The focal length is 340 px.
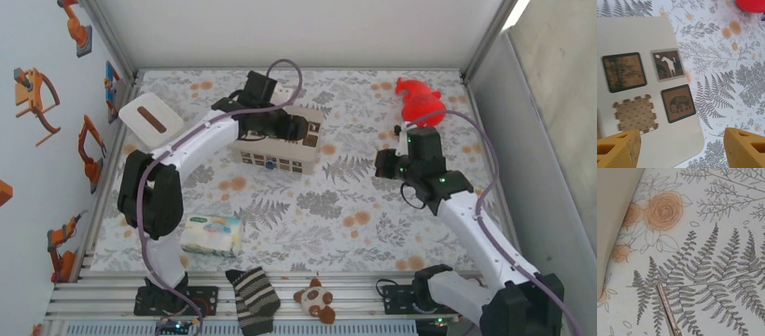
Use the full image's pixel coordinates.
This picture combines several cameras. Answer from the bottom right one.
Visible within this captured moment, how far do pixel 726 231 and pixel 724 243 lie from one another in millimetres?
11

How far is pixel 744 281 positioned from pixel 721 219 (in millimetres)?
59

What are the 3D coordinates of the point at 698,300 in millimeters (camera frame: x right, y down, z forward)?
(15, 40, 278)

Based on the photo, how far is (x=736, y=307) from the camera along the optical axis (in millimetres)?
263

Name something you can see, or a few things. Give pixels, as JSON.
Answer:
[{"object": "key", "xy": [670, 320]}]

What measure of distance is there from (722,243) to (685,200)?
5.7cm

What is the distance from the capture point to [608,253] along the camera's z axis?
0.32m

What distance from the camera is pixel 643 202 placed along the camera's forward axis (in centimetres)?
33.1

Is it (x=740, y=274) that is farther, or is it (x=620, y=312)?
(x=620, y=312)

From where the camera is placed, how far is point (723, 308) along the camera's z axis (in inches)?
10.53

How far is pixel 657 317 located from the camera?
288 millimetres

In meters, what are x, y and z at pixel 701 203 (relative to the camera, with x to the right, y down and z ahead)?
(0.019, -0.044, 0.304)

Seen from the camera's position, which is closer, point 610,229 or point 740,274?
point 740,274

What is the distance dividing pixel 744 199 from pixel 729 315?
10.0 cm

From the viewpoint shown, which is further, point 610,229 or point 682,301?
point 610,229

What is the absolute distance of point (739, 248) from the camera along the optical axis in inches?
10.88

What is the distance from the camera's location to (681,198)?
1.032 ft

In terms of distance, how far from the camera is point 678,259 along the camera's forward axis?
11.67 inches
